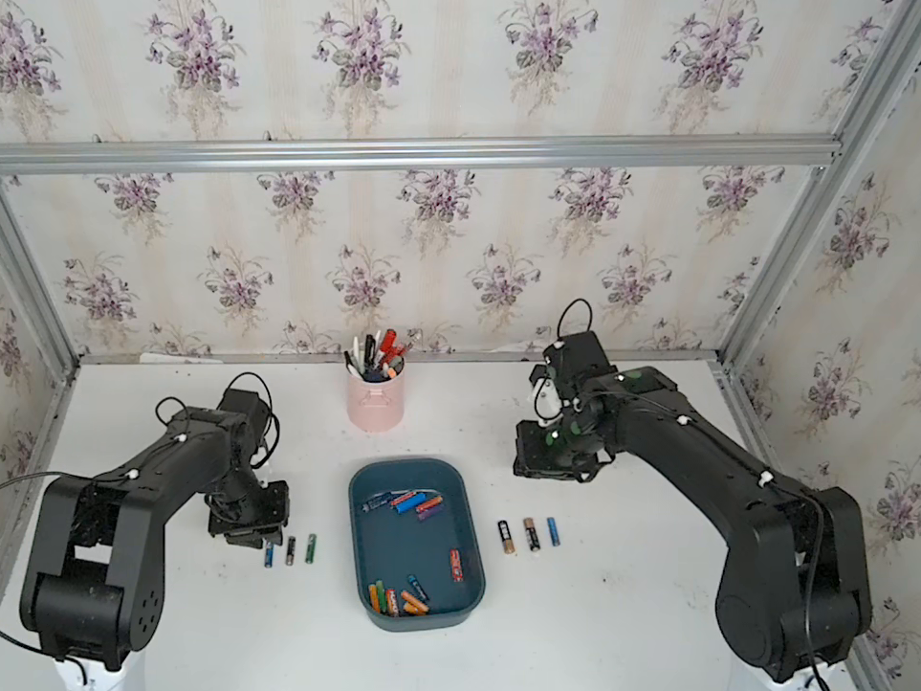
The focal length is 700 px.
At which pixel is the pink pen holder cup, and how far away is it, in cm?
(374, 409), 109.6 cm
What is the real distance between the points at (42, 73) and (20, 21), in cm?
6.1
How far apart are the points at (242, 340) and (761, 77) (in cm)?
86.6
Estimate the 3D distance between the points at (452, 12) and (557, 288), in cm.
47.5
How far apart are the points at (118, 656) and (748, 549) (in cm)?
48.3
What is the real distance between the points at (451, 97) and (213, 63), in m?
0.313
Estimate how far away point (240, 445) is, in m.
0.759
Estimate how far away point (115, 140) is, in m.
0.969
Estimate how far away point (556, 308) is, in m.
1.200
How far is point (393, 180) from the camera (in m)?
1.027
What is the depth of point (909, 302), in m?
0.879
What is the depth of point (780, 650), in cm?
51.5
